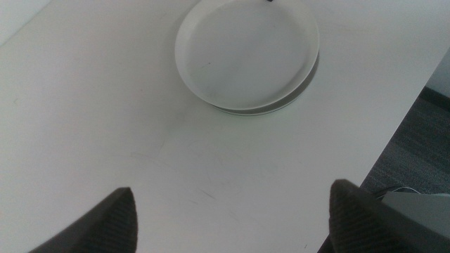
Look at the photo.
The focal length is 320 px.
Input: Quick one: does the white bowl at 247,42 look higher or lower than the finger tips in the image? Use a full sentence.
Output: The white bowl at 247,42 is higher in the image.
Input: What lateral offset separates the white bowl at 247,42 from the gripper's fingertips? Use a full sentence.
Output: The horizontal offset in the image from the tool tip to the white bowl at 247,42 is 3.1 centimetres right.
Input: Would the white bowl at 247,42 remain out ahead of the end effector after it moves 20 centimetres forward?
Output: yes
